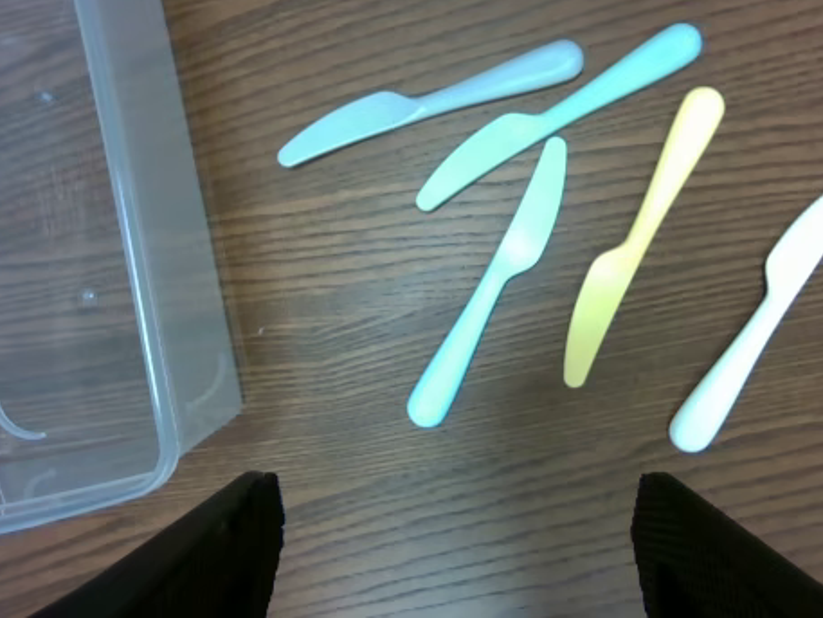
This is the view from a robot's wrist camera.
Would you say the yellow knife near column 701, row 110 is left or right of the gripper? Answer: right
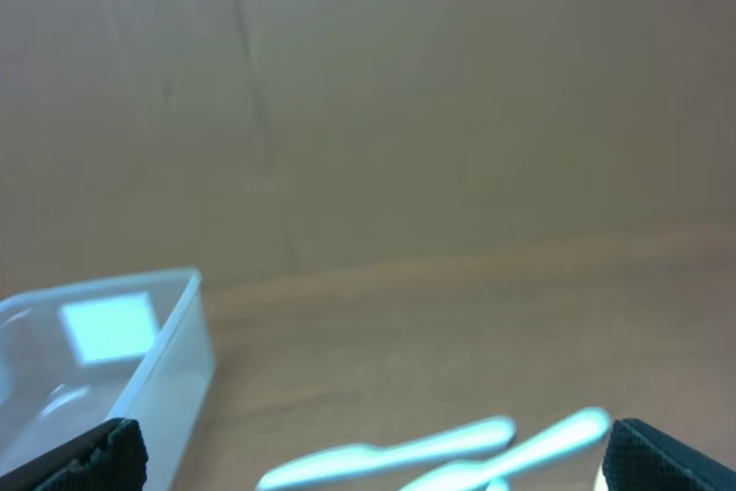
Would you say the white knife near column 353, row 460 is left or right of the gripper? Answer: left
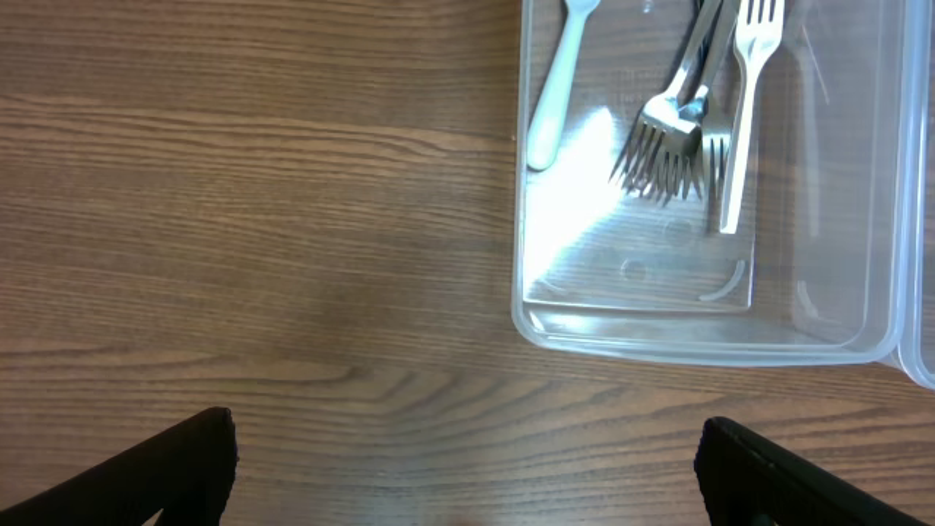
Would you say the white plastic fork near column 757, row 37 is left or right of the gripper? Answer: right
